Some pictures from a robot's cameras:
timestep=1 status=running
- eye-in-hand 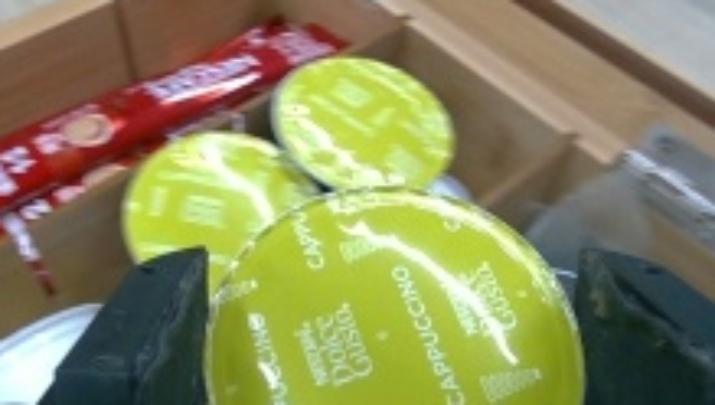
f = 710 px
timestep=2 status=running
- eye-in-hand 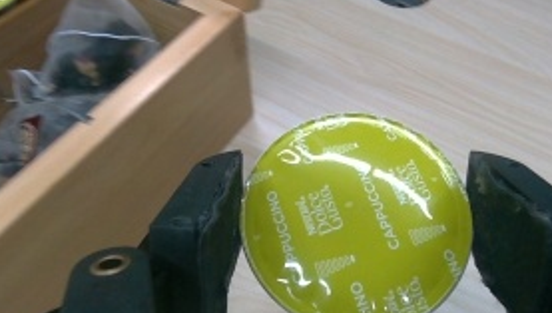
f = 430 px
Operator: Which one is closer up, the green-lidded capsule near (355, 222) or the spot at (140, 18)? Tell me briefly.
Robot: The green-lidded capsule near (355, 222).
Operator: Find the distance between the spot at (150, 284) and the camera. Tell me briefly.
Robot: Depth: 62 mm.
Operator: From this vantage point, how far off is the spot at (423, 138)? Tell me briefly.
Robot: It's about 88 mm away.
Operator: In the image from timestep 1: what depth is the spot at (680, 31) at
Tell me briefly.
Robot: About 371 mm from the camera.
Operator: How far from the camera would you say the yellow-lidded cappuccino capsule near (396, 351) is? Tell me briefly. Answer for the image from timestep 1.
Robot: 82 mm or so.
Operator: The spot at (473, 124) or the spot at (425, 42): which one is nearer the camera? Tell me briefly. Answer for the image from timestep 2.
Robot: The spot at (473, 124) is nearer the lens.
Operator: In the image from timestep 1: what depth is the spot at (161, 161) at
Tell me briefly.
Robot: Roughly 192 mm.
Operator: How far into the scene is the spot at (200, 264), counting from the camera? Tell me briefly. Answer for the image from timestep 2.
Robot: 69 mm or so.
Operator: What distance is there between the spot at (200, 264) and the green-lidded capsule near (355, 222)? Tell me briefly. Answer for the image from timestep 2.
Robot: Around 30 mm, point to point.
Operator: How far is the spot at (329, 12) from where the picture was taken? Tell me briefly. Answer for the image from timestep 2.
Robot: Around 307 mm.
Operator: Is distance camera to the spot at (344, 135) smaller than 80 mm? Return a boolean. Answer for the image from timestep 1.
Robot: false
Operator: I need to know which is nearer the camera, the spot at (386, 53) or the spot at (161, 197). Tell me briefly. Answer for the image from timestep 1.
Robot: Going with the spot at (161, 197).
